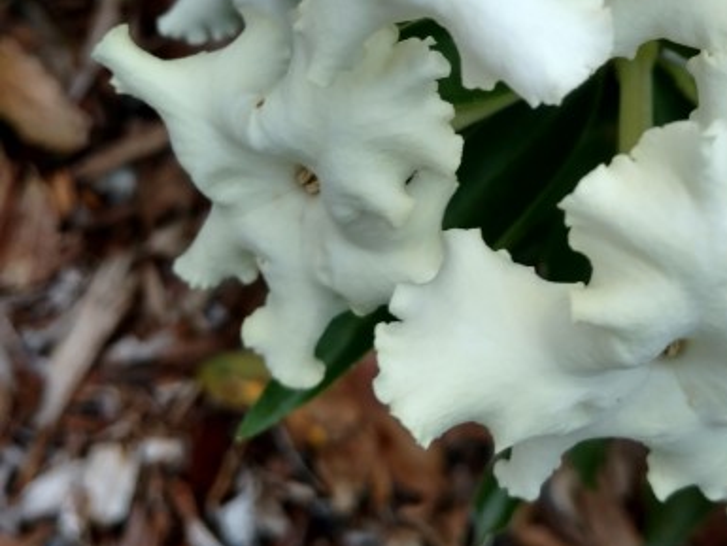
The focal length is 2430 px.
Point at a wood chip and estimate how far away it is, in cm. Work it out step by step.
Pixel: (87, 335)
Opposite edges: (40, 427), (127, 254)
Size in the image = √((127 - 40)² + (427 - 254)²) = 194 px
Real size ≈ 3.4 cm
Distance = focal length × real size / size in the image = 2430 × 3.4 / 194 = 42.6 cm
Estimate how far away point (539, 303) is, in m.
0.279
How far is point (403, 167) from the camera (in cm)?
28.3
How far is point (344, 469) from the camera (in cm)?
42.9
